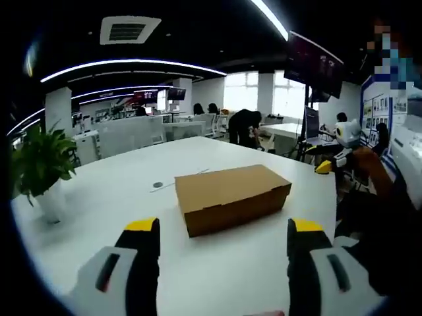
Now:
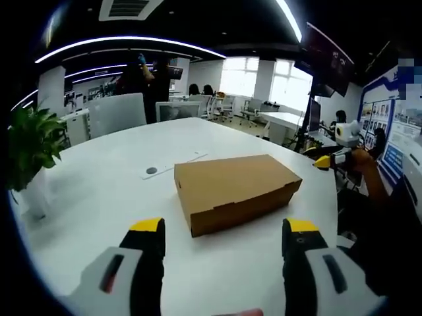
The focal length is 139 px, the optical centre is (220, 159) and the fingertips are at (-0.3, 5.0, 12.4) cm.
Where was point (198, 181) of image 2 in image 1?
[193, 189]
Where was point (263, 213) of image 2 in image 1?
[259, 215]
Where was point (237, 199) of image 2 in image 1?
[224, 202]
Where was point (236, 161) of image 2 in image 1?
[230, 172]
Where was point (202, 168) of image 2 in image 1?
[199, 179]
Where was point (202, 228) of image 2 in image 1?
[197, 228]
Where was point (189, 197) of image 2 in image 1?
[185, 202]
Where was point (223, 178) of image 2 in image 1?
[215, 185]
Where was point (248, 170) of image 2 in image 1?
[239, 178]
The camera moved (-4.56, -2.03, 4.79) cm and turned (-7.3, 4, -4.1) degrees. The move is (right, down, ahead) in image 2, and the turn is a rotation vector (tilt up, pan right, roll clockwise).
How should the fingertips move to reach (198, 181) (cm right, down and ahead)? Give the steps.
Match in image 1: (193, 189)
Lens distortion: small
With the camera's turn undone = (193, 189) rotated by (7.3, -4, 4.1) degrees = (182, 169)
Parallax in x = 182 − 198 = -16 px
Pixels from centre = 182 − 220 = -38 px
Depth = (focal length × move right − pixels from centre × move ahead) ÷ parallax = (139 × (-4.56) − (-38) × 4.79) ÷ (-16) = (-633.84 − (-182.02)) ÷ (-16) = -451.82 ÷ (-16) = 28.2 cm
Right of the camera = (x − centre x) × depth ÷ focal length = (198 − 220) × 28.2 ÷ 139 = -4.5 cm
Down from the camera = (y − centre y) × depth ÷ focal length = (181 − 159) × 28.2 ÷ 139 = 4.5 cm
From the fingertips = (right, down, depth) − fingertips = (-4.5, 4.5, 28.2) − (-0.3, 5.0, 12.4) = (-4.2, -0.5, 15.8) cm
Between the fingers? no
